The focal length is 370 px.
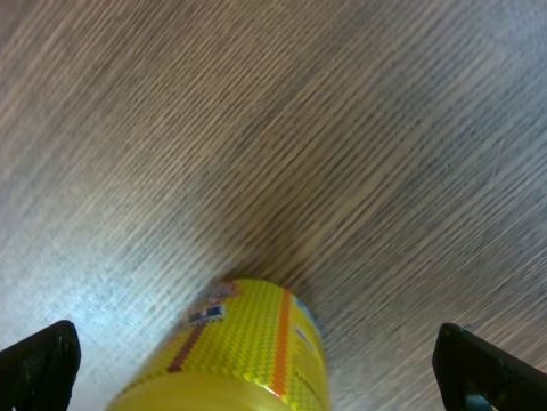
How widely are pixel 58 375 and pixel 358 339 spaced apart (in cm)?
10.4

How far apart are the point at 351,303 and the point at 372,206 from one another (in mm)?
38

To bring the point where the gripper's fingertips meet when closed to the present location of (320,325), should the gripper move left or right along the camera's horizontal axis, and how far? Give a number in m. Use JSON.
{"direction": "right", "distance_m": 0.023}

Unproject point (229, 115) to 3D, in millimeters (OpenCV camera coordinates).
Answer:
(-17, -34, 141)

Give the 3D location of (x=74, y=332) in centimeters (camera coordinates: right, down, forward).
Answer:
(-5.1, 3.3, 9.2)

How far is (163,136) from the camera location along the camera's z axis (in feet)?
0.470

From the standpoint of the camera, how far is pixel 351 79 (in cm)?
13.6

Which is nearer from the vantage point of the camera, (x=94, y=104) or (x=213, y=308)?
(x=213, y=308)

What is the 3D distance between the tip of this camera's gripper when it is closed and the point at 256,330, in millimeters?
10

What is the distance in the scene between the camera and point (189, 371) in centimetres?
8.4

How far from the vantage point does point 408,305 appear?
14.2 centimetres

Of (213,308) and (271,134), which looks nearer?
(213,308)

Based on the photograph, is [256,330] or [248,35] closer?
[256,330]

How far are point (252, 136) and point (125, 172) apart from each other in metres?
0.053

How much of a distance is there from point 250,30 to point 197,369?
0.381 feet

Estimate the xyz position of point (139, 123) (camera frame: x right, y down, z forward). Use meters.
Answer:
(-0.053, -0.032, 0.144)

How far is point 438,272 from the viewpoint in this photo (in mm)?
140

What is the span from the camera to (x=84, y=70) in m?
0.143

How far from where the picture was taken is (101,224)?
0.487 ft

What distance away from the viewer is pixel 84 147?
0.480 feet

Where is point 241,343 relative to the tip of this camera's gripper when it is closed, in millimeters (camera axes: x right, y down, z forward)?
(-4, 1, 2)

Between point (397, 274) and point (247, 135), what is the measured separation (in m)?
0.077

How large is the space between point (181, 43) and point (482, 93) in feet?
0.365

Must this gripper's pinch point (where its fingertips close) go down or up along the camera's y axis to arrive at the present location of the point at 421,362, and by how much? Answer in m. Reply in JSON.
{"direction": "down", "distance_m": 0.026}

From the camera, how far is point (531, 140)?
13.3 centimetres
